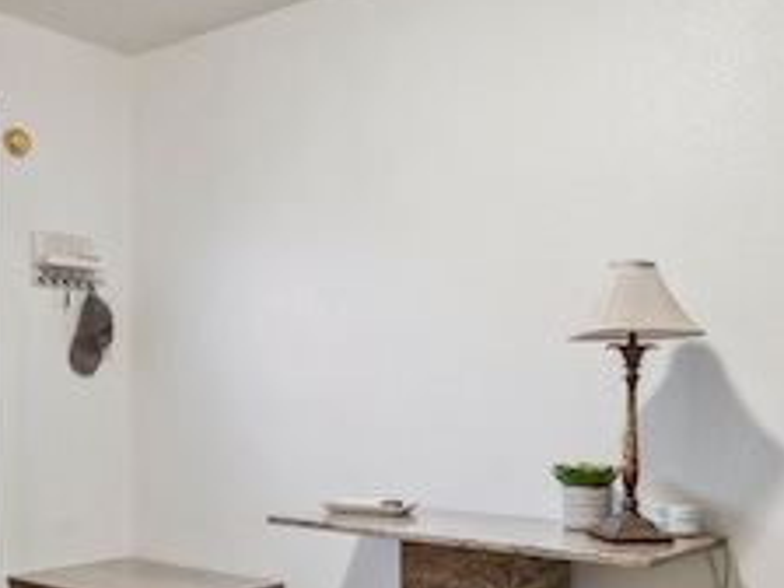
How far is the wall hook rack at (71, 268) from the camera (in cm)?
399.1
